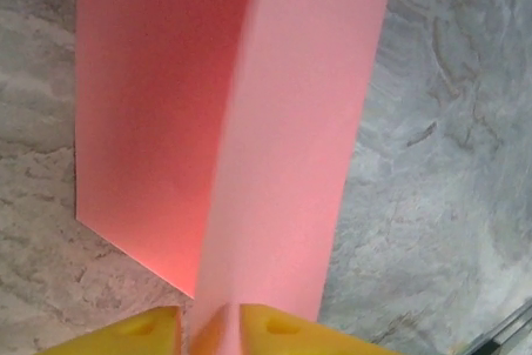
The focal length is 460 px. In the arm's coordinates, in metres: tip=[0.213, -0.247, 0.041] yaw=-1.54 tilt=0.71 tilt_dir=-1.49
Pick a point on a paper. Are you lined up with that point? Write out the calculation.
Paper: at (161, 49)
Spot straight below the gripper: (207, 329)
Offset right in the picture ~ 0.000 m
Offset up in the picture ~ 0.054 m
Picture right, in the arm's axes = (cos(yaw), sin(yaw)) = (cos(-1.54), sin(-1.54)) = (0.031, -1.000)
Picture up, in the arm's axes = (-sin(yaw), cos(yaw)) = (1.000, 0.031)
Move = offset right * picture right + offset up * picture up = 0.000 * (0.031, -1.000) + 0.054 * (1.000, 0.031) = (0.054, 0.002) m
New position = tip + move = (0.213, -0.247) + (0.054, 0.002) = (0.267, -0.245) m
Length of the move = sqrt(0.054**2 + 0.002**2) = 0.054 m
Lined up (within 0.02 m)? 0.054 >= 0.02, so no
